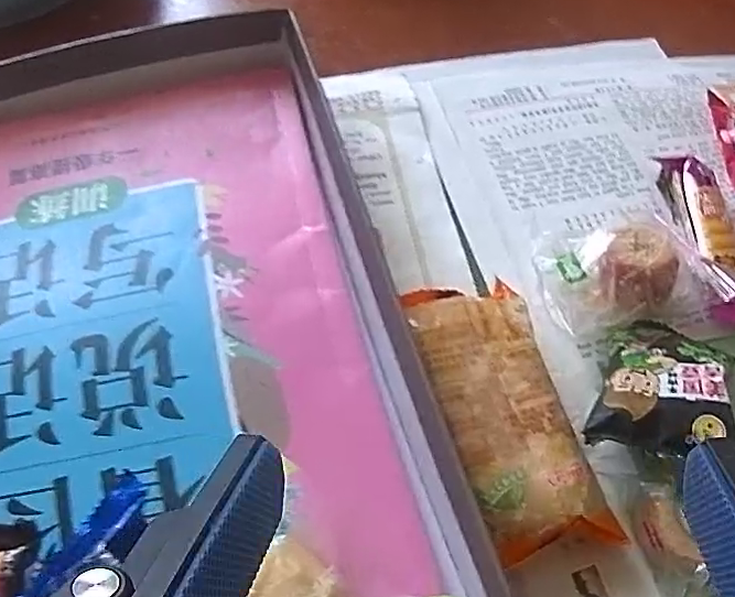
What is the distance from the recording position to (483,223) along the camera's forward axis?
0.273 metres

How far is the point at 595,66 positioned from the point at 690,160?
3.70 inches

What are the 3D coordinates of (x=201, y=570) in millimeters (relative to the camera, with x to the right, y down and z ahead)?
(-24, 37, 87)

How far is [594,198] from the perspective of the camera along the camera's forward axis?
0.282 meters

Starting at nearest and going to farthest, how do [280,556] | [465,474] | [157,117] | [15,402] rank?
[280,556], [465,474], [15,402], [157,117]

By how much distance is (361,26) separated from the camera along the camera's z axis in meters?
0.349

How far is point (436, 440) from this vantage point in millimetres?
188

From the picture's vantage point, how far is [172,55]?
11.51 inches

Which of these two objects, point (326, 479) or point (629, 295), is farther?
point (629, 295)

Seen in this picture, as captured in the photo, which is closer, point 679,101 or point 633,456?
point 633,456

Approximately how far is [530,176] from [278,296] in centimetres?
12.5

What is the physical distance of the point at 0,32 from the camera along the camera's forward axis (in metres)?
0.355

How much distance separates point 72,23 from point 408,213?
248mm

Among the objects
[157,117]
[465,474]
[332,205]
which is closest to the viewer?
[465,474]

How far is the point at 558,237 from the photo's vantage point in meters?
0.270

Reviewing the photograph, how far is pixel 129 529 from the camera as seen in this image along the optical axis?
16.7 cm

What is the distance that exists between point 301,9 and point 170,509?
0.907 feet

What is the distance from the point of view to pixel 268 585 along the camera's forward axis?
0.159 m

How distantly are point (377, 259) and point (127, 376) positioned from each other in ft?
0.310

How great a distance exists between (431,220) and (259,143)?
0.079 meters

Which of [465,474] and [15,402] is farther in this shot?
[15,402]

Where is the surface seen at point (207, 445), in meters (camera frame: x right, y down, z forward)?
(-0.052, 0.047, 0.211)

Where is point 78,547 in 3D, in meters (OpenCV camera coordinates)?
(-0.079, 0.065, 0.161)
